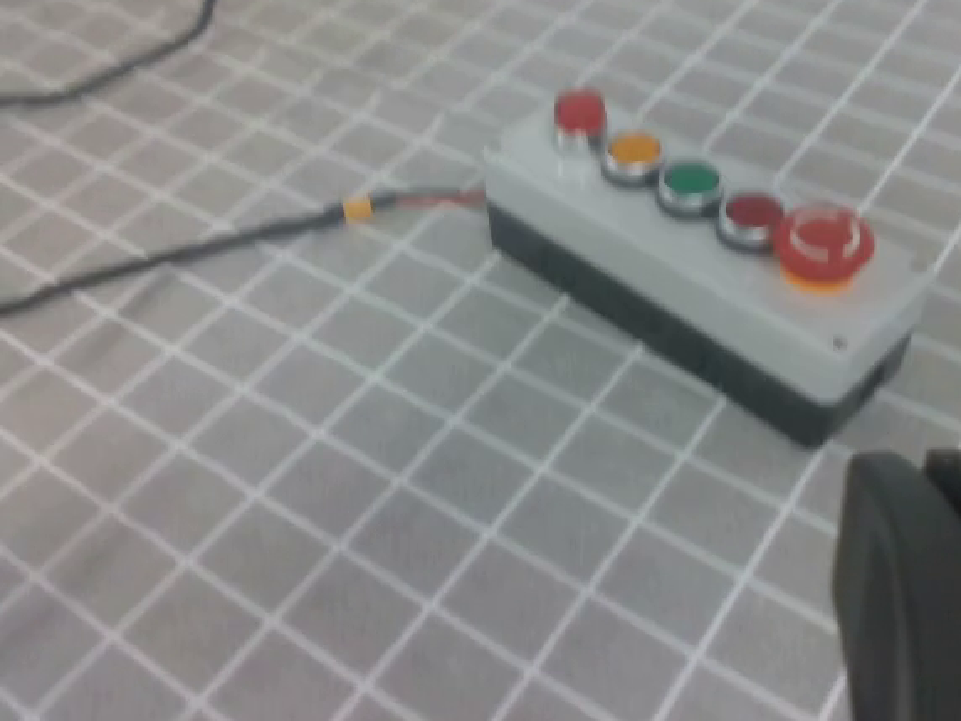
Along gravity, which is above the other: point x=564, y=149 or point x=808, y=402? point x=564, y=149
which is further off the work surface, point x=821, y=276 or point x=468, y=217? point x=821, y=276
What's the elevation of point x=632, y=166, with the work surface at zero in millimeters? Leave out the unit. 77
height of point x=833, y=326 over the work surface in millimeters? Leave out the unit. 64
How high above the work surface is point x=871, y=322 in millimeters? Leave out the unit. 64
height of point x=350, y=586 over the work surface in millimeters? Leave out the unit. 0
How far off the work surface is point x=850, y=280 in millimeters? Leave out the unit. 70
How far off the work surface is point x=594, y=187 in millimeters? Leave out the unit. 65
